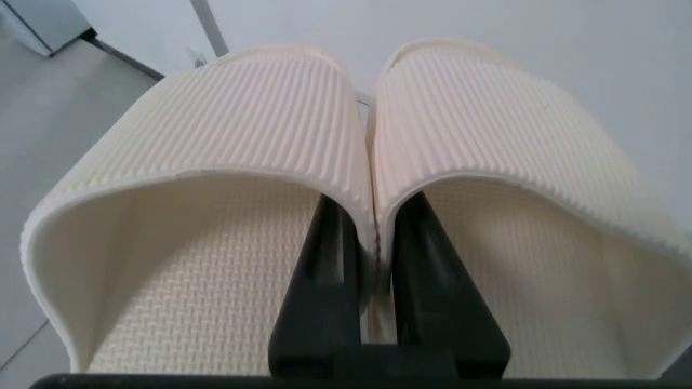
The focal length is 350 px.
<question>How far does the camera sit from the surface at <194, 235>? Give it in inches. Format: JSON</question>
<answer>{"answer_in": 6.1}</answer>
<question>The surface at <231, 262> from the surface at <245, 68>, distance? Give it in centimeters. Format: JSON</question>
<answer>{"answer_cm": 8.1}</answer>
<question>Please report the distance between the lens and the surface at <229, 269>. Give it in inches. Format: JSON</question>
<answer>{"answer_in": 5.9}</answer>
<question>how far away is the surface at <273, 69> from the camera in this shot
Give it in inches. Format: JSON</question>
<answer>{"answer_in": 5.4}</answer>
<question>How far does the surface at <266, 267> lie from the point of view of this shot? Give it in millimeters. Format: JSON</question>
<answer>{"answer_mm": 152}</answer>
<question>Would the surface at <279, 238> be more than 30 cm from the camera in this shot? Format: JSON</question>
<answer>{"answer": false}</answer>
